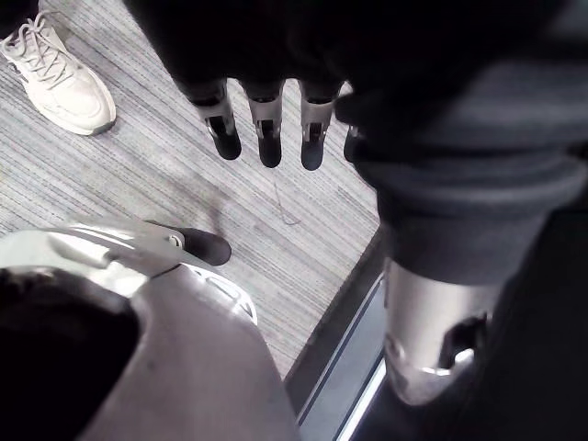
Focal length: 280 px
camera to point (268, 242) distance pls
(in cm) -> 62.4 centimeters
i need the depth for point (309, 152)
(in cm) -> 17.8 centimeters
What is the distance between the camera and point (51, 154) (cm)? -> 50.2 centimeters
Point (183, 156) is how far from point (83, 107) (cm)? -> 18.0 centimeters
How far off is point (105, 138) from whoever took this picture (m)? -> 0.529 meters
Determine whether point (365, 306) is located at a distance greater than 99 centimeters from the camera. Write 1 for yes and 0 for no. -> 0
